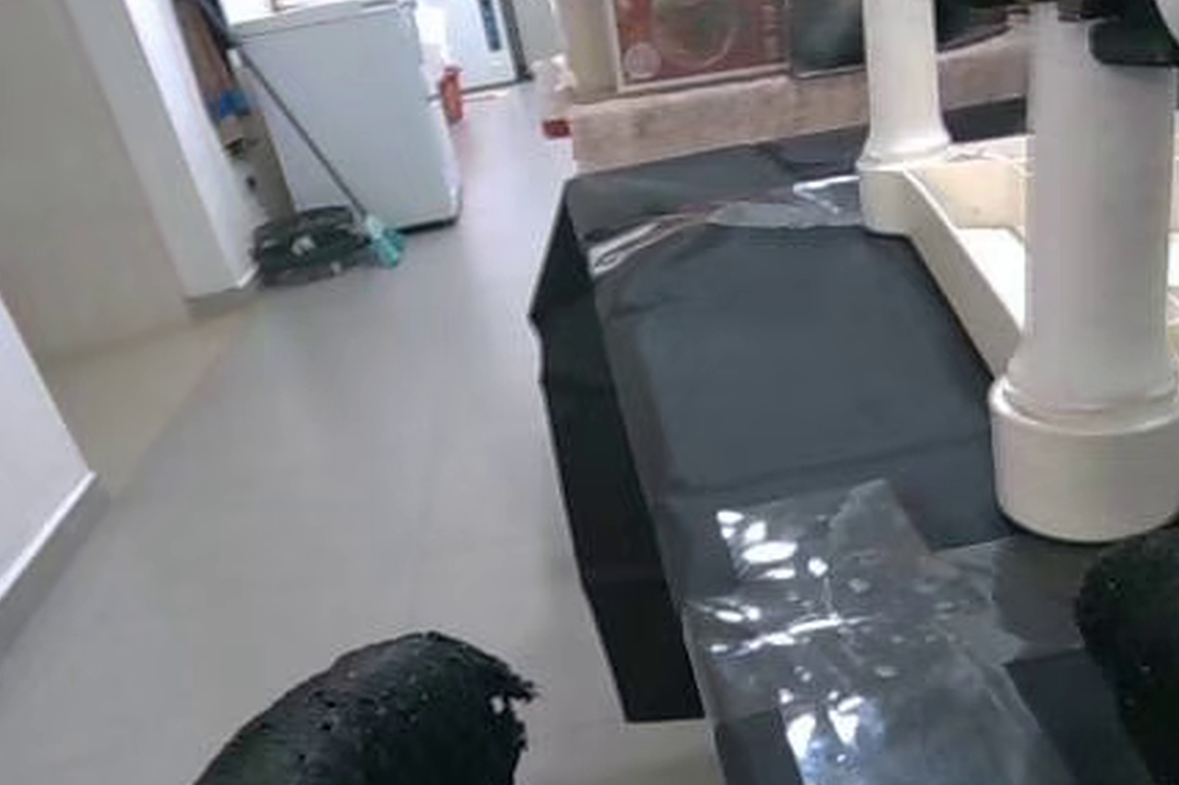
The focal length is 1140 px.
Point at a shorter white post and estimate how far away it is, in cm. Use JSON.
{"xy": [904, 34], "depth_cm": 53.4}
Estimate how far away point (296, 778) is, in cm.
7.2
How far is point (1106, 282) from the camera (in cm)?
29.2
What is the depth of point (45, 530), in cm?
174.9
